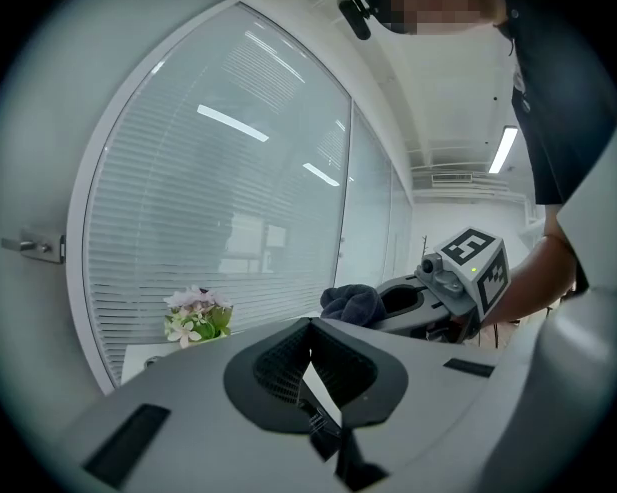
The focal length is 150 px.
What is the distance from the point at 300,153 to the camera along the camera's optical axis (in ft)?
2.02

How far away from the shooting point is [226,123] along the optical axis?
1.261 ft

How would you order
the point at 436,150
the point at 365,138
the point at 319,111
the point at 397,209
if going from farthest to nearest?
the point at 436,150 > the point at 397,209 > the point at 365,138 > the point at 319,111

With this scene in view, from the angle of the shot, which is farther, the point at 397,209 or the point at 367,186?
the point at 397,209

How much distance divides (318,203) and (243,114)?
1.635 feet

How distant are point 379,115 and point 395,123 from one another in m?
0.88

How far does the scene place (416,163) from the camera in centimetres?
254.7

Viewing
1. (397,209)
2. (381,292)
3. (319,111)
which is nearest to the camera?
(381,292)

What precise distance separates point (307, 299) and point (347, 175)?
766mm

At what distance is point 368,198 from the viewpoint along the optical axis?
1.13 metres

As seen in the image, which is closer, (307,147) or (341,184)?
(307,147)

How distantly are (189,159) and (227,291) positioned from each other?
433 millimetres

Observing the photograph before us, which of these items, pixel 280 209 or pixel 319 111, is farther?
pixel 319 111

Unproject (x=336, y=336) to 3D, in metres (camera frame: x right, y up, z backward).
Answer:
(0.016, -0.052, -0.079)

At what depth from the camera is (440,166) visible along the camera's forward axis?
2.25 metres

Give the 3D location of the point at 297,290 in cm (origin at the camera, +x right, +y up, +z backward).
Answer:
(-5.1, -20.5, -68.6)

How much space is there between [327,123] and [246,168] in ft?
1.97

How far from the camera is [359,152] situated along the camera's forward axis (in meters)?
0.99

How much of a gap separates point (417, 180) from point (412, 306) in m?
3.66

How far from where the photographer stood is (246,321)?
1.700ft

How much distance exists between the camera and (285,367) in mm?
73

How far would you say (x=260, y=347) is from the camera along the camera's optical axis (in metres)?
0.06

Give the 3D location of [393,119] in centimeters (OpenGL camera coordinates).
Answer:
(131.9, 196.9, -173.1)
